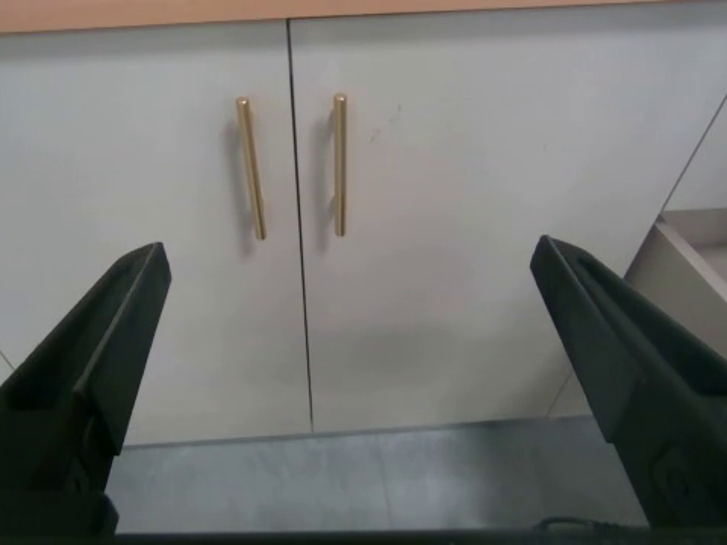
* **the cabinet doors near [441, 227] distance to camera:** 21.0 inches
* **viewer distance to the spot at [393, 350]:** 26.1 inches
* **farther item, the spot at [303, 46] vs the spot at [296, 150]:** The spot at [296, 150]
